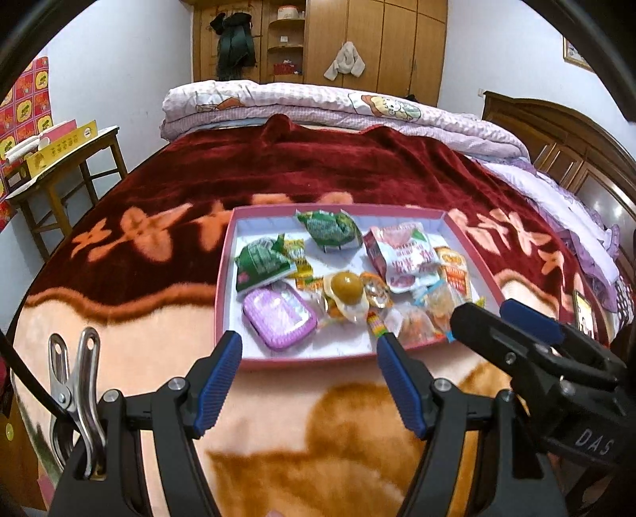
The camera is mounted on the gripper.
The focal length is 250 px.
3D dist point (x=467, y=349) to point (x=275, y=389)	182 mm
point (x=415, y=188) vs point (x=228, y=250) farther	point (x=415, y=188)
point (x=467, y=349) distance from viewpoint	192 mm
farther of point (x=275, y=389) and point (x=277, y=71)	point (x=277, y=71)
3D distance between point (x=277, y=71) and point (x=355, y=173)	2796 mm
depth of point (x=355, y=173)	461 mm
